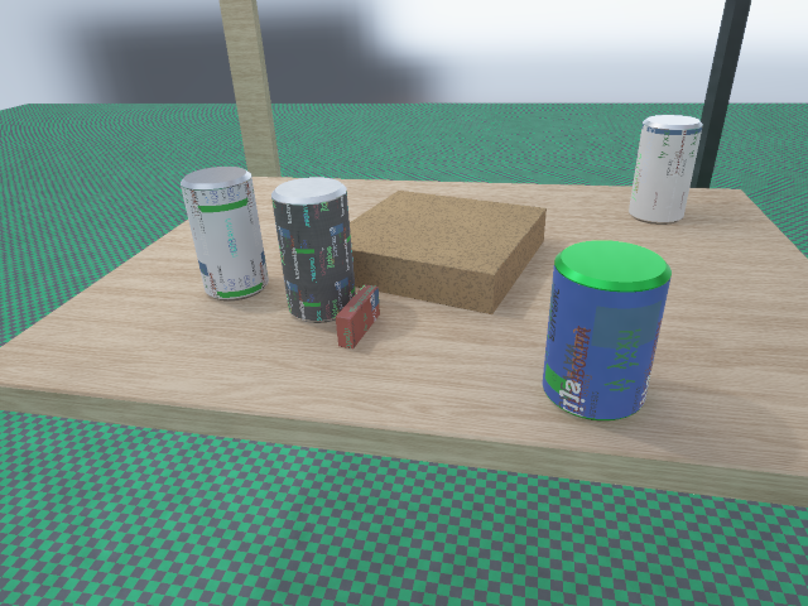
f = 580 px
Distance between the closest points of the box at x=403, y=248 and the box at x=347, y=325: 4.1cm
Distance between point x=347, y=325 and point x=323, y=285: 5.2cm
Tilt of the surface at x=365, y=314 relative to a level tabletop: 89 deg
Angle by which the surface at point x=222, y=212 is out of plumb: 0 deg
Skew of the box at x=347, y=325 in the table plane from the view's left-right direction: 70 deg
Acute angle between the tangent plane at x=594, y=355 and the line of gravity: 0 deg
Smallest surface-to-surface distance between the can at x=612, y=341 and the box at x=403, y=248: 9.6cm
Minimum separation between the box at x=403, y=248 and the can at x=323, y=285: 1.7cm
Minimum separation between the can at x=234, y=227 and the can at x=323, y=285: 4.2cm
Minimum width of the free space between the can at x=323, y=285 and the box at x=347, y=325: 1.2cm
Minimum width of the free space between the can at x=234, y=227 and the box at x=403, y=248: 5.4cm
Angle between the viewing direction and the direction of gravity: 61 deg
